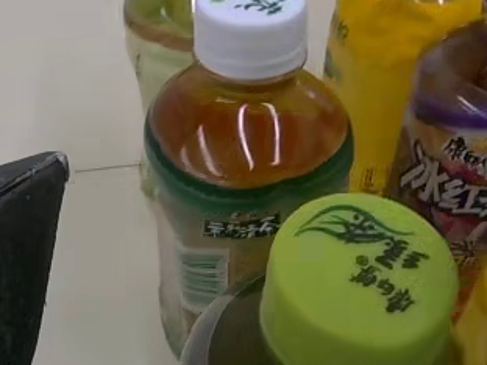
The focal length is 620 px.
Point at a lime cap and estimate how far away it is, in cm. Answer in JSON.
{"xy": [361, 275], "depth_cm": 9.7}
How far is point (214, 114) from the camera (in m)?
0.166
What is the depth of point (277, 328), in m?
0.099
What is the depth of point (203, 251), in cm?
17.8
